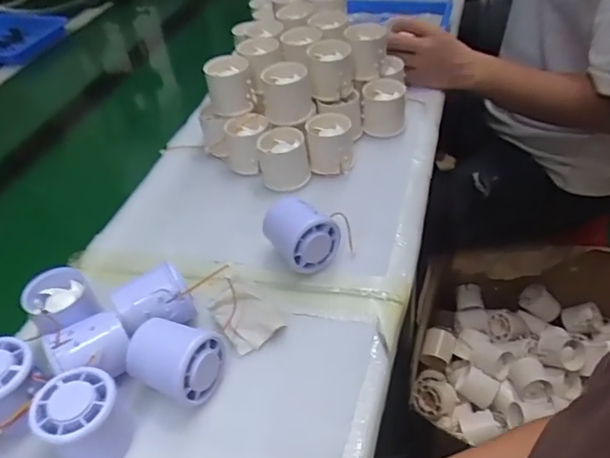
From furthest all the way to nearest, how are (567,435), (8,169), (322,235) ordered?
(8,169) > (322,235) > (567,435)

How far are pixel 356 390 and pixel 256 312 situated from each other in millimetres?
109

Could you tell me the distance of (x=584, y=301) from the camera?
102.4cm

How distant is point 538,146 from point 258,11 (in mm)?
524

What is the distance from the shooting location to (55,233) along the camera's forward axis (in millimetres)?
1686

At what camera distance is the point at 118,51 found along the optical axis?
1.29m

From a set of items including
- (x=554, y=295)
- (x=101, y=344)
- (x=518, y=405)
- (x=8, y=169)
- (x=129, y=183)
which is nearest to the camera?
(x=101, y=344)

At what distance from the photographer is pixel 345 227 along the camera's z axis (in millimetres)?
517

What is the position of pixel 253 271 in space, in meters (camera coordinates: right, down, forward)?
(-0.049, 0.041, 0.524)

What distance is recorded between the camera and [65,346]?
40.6cm

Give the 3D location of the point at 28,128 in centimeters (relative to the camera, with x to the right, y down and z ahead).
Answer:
(-72.6, -26.4, 142.5)

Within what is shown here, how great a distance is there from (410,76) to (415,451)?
1.655ft

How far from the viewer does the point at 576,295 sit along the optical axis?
101.4 cm

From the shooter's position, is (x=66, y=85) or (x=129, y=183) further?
(x=129, y=183)

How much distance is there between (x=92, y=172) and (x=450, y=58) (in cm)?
120.3

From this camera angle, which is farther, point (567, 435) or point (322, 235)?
point (322, 235)

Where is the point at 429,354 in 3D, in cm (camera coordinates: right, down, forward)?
(21.9, 22.1, 96.0)

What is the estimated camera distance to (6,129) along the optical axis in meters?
1.40

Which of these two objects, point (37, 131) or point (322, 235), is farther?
point (37, 131)

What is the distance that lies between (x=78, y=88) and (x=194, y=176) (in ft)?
2.89

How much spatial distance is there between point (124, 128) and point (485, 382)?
115.1 cm

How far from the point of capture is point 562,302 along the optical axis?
41.13 inches

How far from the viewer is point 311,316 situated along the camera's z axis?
47.5cm
